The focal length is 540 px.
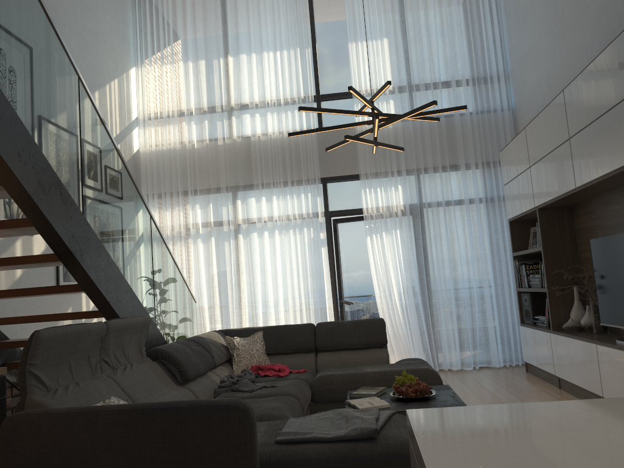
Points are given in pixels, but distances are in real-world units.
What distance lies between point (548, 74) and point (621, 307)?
2.58 meters

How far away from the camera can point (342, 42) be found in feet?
23.5

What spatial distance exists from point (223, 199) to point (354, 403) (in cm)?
402

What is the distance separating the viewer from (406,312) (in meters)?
6.40

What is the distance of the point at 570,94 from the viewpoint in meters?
4.11

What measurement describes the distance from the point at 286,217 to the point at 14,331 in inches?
131

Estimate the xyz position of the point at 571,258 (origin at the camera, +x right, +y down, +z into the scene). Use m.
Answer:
(2.42, 0.23, 5.05)

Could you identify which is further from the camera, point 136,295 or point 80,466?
point 136,295

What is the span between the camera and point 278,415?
2.95 metres

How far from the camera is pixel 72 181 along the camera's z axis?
10.3 ft

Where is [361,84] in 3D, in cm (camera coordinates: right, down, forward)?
(62, -186, 673)

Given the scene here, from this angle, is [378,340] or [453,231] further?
[453,231]

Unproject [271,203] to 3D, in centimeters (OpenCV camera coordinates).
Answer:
(-50, -38, 673)

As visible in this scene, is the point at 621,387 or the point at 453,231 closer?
the point at 621,387

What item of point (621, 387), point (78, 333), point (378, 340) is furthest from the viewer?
point (378, 340)

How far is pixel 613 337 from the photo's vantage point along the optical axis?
420 cm

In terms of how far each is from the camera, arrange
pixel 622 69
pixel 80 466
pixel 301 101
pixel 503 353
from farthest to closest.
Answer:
pixel 301 101, pixel 503 353, pixel 622 69, pixel 80 466

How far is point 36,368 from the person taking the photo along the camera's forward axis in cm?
240

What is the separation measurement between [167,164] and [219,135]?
762 millimetres

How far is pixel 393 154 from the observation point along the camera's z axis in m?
6.61

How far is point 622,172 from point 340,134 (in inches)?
153

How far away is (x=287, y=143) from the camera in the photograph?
680cm

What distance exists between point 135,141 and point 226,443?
567 cm
